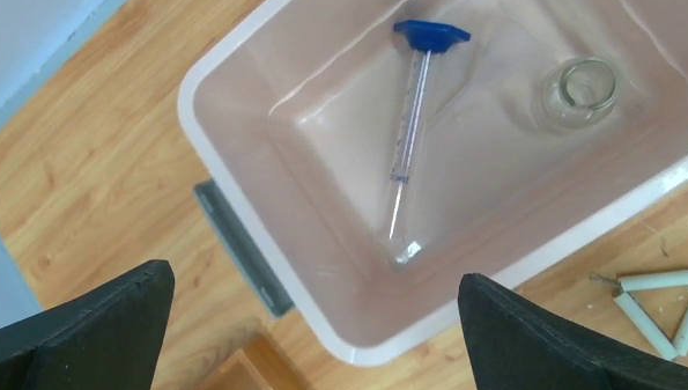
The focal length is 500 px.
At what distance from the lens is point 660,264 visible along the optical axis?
0.380m

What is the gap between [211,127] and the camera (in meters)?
0.320

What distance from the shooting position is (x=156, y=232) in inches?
18.90

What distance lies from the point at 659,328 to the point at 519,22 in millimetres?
253

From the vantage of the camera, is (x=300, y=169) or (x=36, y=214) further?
(x=36, y=214)

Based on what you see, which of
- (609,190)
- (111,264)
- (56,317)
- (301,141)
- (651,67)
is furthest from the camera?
(111,264)

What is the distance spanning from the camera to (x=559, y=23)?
390 mm

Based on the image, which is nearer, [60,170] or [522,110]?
[522,110]

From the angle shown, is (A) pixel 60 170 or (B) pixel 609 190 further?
(A) pixel 60 170

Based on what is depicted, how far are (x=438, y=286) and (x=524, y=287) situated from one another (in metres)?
0.114

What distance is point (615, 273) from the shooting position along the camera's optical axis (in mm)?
387

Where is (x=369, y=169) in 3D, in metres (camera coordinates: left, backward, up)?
(-0.021, -0.428, 0.021)

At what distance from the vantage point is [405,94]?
420 mm

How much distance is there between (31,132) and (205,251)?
0.239 meters

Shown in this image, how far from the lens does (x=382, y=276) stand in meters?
0.416

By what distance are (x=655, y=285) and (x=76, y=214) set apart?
20.59 inches

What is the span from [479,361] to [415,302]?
199 mm

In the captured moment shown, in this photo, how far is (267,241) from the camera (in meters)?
0.295

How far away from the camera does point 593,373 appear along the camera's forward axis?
0.078m

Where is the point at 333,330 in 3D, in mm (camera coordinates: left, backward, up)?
(6, -288, -79)

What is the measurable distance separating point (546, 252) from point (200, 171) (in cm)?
32.0

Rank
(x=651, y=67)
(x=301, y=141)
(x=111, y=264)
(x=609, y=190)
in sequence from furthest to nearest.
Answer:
(x=111, y=264) → (x=301, y=141) → (x=651, y=67) → (x=609, y=190)

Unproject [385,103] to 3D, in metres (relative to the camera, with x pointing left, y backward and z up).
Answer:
(-0.034, -0.424, 0.076)
